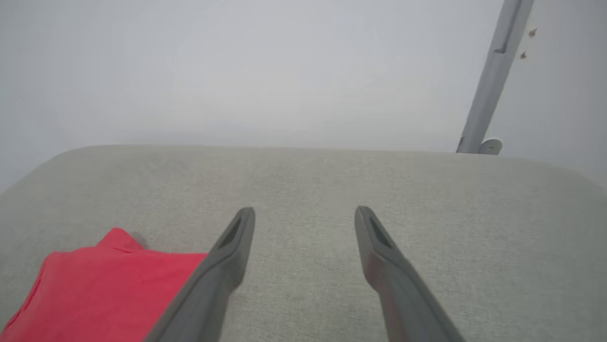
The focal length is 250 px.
Q: Tell me the distance from the camera to the garment at <104, 292>. Answer in centimetres. Answer in a sentence.
A: I'd say 22.2 centimeters.
Q: So how much further back is the grey pole at <497, 66> than the spot at <300, 177>, then, in centimetres? Answer in a sentence.
A: The grey pole at <497, 66> is farther by 8.1 centimeters.
Q: For this image, determine the depth of the spot at <524, 149>. Answer in centimetres. Tell me briefly.
A: About 54.8 centimeters.
Q: Need depth of the spot at <358, 113> from the camera. Answer in centimetres. Tell me briefly.
A: Looks like 54.8 centimeters.
Q: how far is the garment at <104, 292> from the spot at <300, 177> in real life
Answer in centimetres. Tell me briefly.
A: Roughly 25.6 centimeters.
